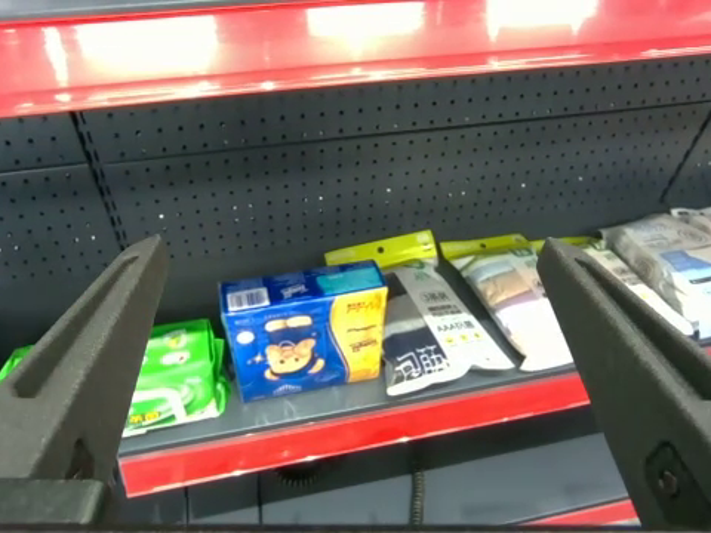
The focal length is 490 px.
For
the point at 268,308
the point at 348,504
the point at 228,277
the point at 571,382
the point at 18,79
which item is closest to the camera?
the point at 18,79

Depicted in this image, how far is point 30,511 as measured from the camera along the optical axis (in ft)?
0.187

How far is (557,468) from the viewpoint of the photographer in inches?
35.33

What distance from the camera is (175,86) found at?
232 mm

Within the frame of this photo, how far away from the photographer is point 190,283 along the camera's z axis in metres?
0.678

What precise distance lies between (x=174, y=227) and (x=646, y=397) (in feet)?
1.966

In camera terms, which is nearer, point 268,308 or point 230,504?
point 268,308

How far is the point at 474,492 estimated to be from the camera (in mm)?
857

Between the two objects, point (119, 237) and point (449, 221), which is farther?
point (449, 221)

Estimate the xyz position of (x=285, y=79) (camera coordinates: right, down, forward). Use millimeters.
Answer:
(-36, -94, 243)

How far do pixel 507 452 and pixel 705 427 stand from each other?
911 mm

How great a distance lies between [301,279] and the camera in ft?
1.581

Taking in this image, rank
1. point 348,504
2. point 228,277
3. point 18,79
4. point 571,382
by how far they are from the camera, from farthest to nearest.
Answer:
point 348,504 > point 228,277 > point 571,382 > point 18,79

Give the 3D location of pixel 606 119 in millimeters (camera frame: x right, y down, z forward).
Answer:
(339, -199, 681)

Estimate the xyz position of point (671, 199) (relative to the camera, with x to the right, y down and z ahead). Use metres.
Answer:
(0.509, -0.108, 0.818)

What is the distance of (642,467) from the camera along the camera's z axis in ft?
0.300

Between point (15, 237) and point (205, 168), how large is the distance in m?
0.251

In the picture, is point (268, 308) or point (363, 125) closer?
point (268, 308)

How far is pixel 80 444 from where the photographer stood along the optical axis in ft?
0.256

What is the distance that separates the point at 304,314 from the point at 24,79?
30.1cm

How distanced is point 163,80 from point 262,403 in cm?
38.8

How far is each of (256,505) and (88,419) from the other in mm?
774

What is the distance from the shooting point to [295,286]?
47.1 centimetres
